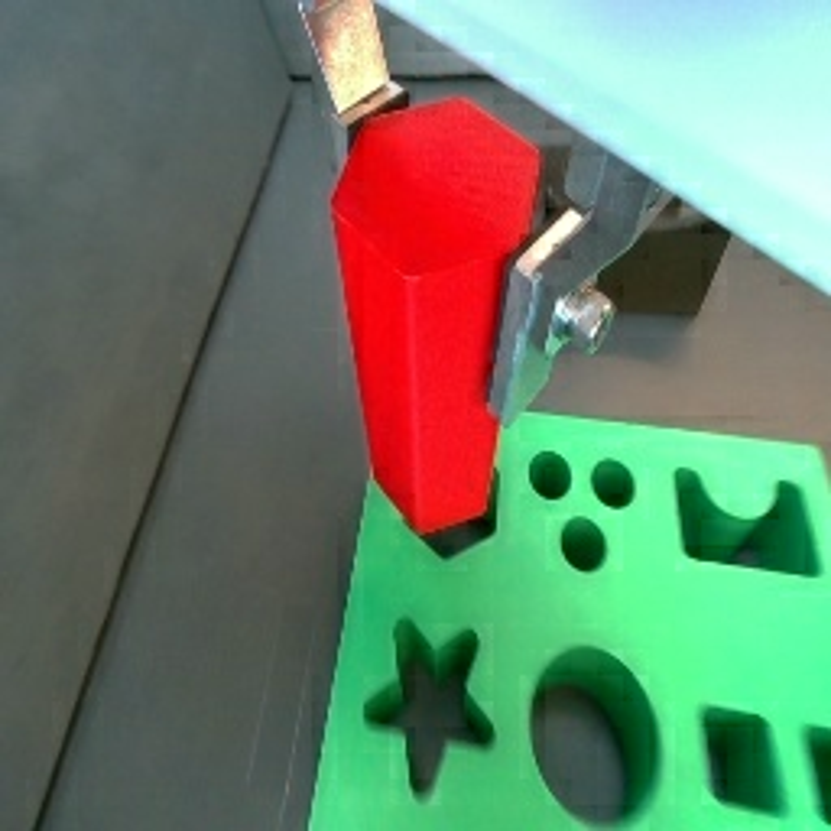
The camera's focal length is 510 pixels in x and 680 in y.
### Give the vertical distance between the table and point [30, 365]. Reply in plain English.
Measured up from the table, point [30, 365] is at 7.5 centimeters.

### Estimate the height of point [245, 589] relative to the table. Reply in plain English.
Relative to the table, the height of point [245, 589] is 0.0 centimeters.

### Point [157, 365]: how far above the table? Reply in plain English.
Point [157, 365] is 2.2 centimeters above the table.

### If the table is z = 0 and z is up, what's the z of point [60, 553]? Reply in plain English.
Relative to the table, the height of point [60, 553] is 3.3 centimeters.

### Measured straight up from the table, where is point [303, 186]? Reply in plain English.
Relative to the table, the height of point [303, 186] is 0.0 centimeters.

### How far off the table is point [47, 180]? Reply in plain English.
Measured up from the table, point [47, 180] is at 10.5 centimeters.

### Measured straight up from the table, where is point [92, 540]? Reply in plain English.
Point [92, 540] is 2.1 centimeters above the table.

